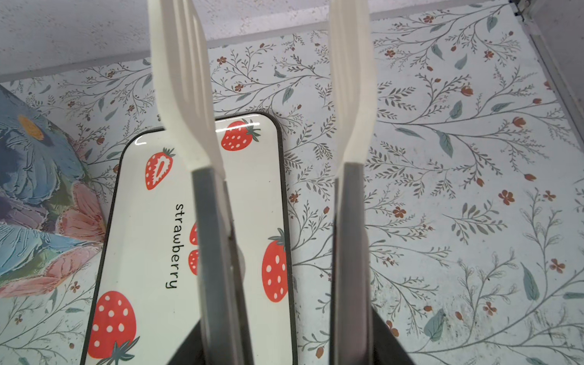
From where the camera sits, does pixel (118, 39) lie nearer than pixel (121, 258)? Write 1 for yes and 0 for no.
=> 0
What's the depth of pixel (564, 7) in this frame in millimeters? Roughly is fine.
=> 389 millimeters.
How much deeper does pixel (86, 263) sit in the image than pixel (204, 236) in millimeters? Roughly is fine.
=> 316 millimeters.
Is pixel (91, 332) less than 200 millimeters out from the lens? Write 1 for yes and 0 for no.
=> 0
